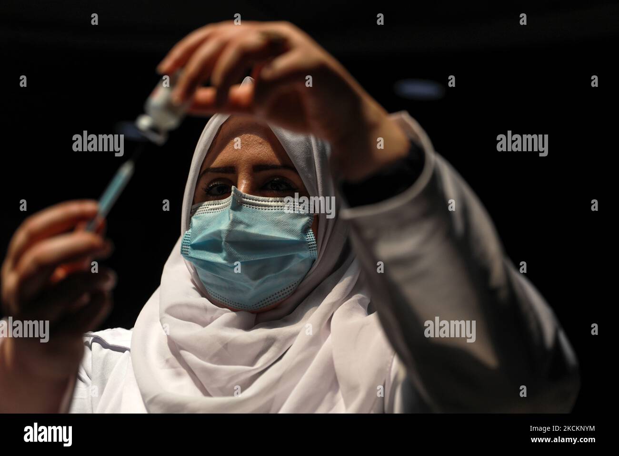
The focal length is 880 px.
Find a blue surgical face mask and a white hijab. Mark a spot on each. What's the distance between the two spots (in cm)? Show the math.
Blue surgical face mask: at (249, 249), depth ≈ 85.3 cm
White hijab: at (272, 340), depth ≈ 83.7 cm
Offset in the image plane ≈ 9.0 cm
Depth offset = 85.3 - 83.7 = 1.6 cm
Distance = √(offset in the image plane² + depth offset²) = √(9.0² + 1.6²) = 9.1 cm
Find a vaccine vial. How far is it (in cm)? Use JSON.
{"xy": [161, 113], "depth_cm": 58.7}
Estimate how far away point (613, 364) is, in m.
0.93
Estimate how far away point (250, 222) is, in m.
0.85
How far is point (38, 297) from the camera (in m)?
0.59
